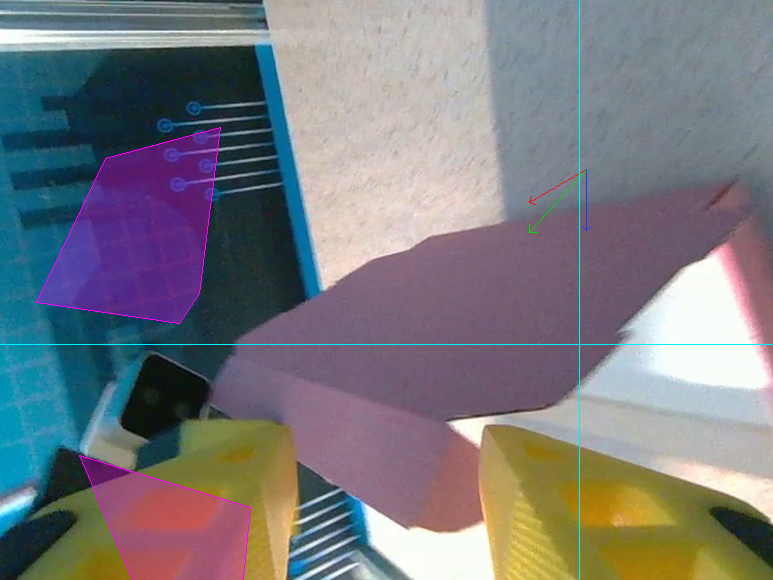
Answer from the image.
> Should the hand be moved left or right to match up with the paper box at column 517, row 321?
right
